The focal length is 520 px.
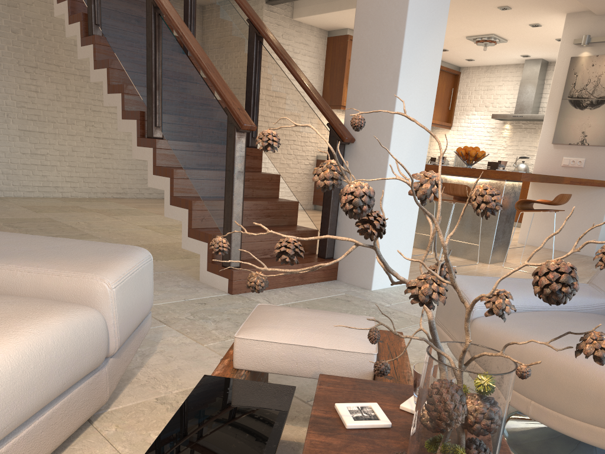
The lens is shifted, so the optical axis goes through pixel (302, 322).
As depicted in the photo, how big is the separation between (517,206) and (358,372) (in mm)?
4264

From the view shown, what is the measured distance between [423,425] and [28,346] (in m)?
1.00

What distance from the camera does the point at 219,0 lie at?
4431 mm

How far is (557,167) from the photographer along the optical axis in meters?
6.62

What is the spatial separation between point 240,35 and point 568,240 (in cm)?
480

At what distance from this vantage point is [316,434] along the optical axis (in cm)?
100

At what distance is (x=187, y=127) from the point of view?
3.50 m

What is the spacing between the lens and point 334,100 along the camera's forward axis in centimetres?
833

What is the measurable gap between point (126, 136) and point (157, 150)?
192 inches

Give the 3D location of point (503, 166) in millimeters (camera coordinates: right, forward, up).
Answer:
(1989, 5092, 1542)

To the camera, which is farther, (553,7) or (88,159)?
(88,159)

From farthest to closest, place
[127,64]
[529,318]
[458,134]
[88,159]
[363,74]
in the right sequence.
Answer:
[458,134] > [88,159] > [127,64] > [363,74] > [529,318]

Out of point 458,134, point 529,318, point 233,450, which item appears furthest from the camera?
point 458,134

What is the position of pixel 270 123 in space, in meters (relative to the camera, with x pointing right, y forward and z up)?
(-0.26, 4.20, 1.62)

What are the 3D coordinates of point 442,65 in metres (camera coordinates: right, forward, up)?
(2.66, 9.77, 4.89)

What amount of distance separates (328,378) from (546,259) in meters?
5.47

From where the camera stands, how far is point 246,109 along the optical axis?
4.34 meters

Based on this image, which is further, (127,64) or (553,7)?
(553,7)

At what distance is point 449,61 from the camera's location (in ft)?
31.9

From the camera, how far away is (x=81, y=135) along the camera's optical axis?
758 cm

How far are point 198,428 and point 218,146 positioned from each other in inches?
101

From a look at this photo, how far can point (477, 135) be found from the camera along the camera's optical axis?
10.1 m
